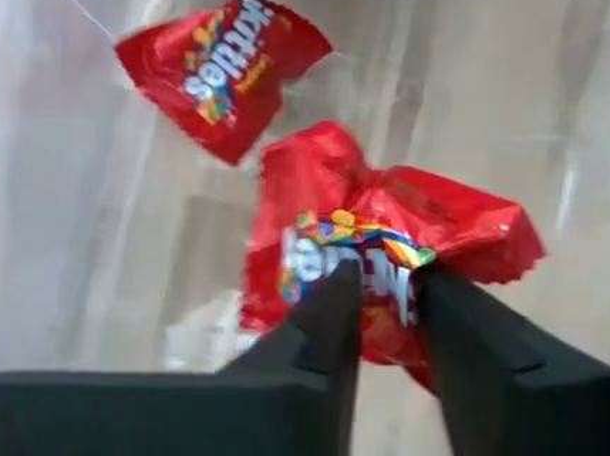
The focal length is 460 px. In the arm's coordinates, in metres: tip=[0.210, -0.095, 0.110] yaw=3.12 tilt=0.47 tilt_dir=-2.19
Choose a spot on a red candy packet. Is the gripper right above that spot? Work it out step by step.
Red candy packet: at (386, 235)
Going straight down, the gripper lands at: (396, 284)
Offset right in the image ~ -0.007 m
Offset up in the image ~ 0.012 m
Image right, in the arm's axes = (cos(yaw), sin(yaw)) = (cos(3.12), sin(3.12)) = (-1.000, 0.022)
Image up, in the arm's axes = (-sin(yaw), cos(yaw)) = (-0.022, -1.000)
Move = offset right * image right + offset up * image up = -0.007 * (-1.000, 0.022) + 0.012 * (-0.022, -1.000) = (0.007, -0.012) m
New position = tip + move = (0.210, -0.095) + (0.007, -0.012) = (0.217, -0.107) m
Distance to move = sqrt(0.007**2 + (-0.012)**2) = 0.014 m
Lined up (within 0.02 m)? 0.014 < 0.02, so yes
